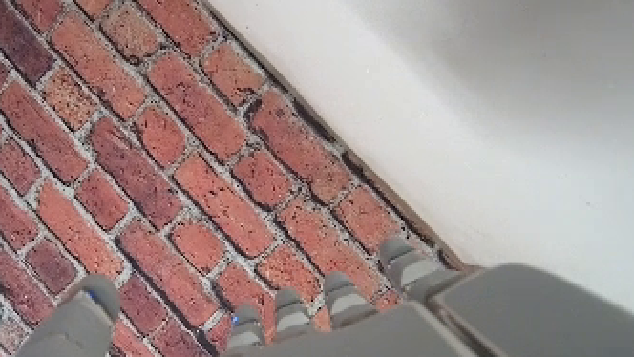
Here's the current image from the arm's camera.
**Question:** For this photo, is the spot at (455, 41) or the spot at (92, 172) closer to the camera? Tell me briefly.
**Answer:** The spot at (455, 41) is nearer.

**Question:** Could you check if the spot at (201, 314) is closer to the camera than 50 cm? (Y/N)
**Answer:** N

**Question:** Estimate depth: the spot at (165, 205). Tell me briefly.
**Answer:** It's 63.3 cm away.

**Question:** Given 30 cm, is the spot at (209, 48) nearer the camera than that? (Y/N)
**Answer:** N

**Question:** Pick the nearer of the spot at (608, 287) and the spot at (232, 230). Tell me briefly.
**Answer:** Going with the spot at (608, 287).

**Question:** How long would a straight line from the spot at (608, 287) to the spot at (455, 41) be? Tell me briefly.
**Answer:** I get 17.9 cm.

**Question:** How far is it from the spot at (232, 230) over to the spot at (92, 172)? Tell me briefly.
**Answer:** Close to 24.0 cm.

